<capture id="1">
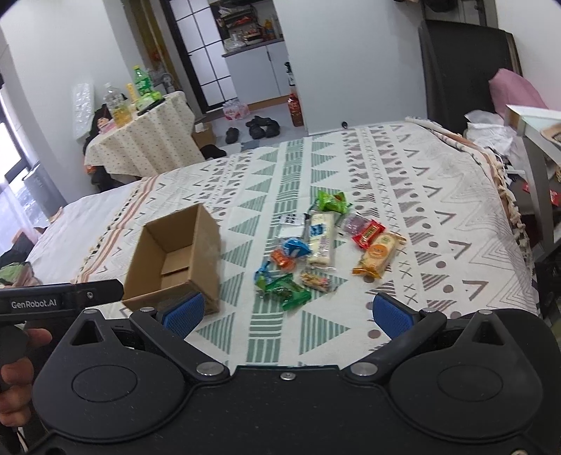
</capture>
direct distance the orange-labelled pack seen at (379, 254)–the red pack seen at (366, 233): 6 centimetres
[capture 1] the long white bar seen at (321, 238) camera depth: 43 centimetres
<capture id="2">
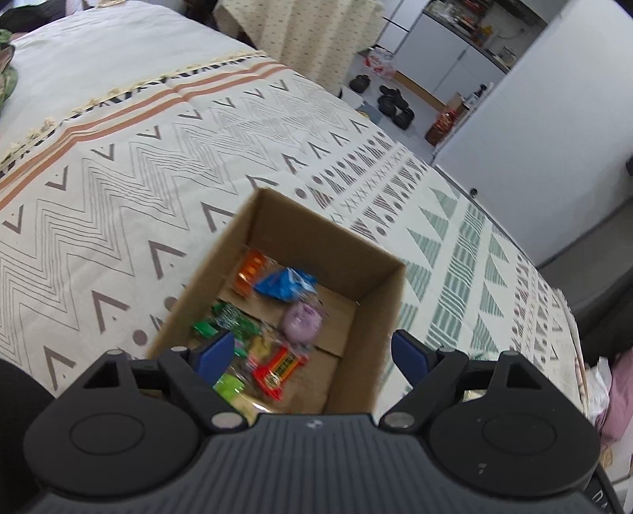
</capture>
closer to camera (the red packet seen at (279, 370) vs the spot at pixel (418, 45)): The red packet seen at (279, 370)
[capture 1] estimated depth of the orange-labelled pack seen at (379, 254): 38 centimetres
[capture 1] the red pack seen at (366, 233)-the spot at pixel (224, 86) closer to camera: The red pack seen at (366, 233)
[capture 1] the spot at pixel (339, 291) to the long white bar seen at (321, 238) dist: 10 centimetres
